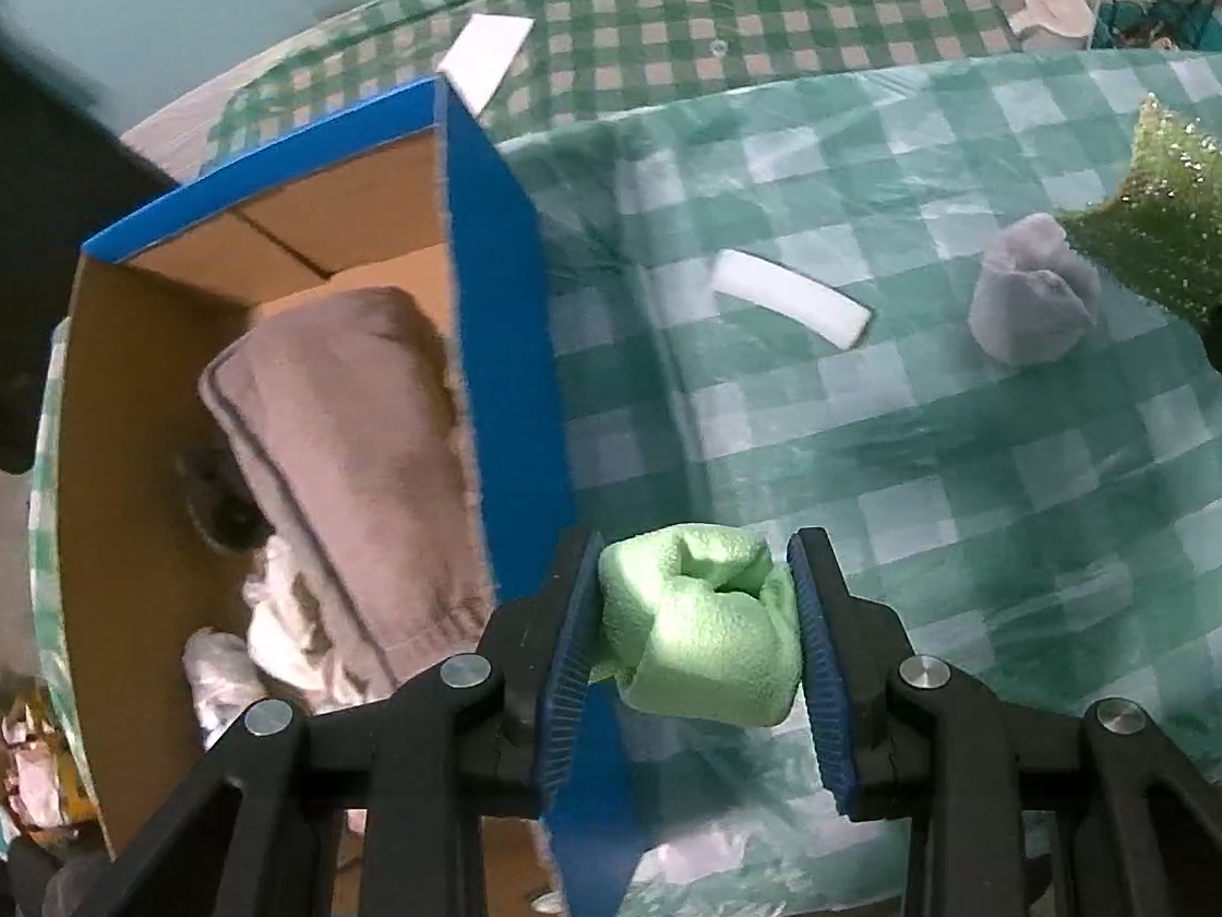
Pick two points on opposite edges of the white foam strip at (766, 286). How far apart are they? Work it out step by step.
Real size ≈ 7.0 cm
Endpoints: (714, 263), (865, 331)
Size in the image = √((865 − 714)² + (331 − 263)²) = 166 px
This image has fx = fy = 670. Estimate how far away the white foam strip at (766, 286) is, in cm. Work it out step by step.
Distance from the camera = focal length × real size / size in the image = 670 × 7.0 / 166 = 28.3 cm
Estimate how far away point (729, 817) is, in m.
0.23
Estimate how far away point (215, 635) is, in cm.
25.4
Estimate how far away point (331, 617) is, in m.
0.22
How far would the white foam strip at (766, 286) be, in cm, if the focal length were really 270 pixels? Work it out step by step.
Distance from the camera = focal length × real size / size in the image = 270 × 7.0 / 166 = 11.4 cm
